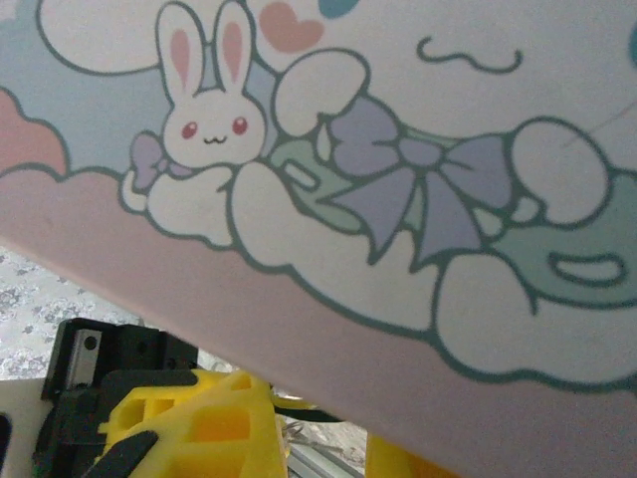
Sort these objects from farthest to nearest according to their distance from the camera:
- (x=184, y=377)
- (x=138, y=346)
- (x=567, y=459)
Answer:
(x=138, y=346) > (x=184, y=377) > (x=567, y=459)

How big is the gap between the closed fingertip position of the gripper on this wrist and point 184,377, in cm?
7.7

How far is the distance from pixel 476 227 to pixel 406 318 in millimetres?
15

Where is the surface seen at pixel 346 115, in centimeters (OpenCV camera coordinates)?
(0.4, -1.8, 5.5)

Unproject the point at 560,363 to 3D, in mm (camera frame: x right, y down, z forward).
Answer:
(28, 15, 45)

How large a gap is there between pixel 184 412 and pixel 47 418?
0.421ft

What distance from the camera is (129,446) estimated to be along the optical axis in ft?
0.197

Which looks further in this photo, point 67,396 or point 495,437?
point 67,396

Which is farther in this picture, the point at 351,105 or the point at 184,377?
the point at 184,377

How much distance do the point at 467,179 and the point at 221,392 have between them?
6.1 centimetres

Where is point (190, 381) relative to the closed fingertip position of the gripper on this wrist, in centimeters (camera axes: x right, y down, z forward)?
(-5.0, 1.9, 5.3)

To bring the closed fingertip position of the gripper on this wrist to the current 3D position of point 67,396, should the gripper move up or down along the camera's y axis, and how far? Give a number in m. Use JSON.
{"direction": "down", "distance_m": 0.027}

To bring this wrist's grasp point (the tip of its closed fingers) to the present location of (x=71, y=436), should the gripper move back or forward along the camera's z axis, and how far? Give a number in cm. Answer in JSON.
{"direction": "forward", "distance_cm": 5.0}

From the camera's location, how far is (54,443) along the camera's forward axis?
14.7 centimetres

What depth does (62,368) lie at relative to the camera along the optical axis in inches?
6.49

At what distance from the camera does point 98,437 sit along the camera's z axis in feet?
0.467

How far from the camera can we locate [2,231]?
63 millimetres

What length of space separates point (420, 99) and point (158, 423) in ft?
0.220

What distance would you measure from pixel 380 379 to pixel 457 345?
0.035 ft

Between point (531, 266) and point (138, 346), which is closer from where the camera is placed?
point (531, 266)

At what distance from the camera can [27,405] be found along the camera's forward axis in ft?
0.500

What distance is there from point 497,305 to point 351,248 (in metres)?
0.020

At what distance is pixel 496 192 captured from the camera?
0.164ft

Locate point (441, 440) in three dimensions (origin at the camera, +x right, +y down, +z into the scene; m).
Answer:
(0.015, 0.025, 0.047)

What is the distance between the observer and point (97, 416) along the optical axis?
0.476ft

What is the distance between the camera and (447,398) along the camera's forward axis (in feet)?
0.157

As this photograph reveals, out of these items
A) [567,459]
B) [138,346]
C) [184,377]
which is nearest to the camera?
[567,459]
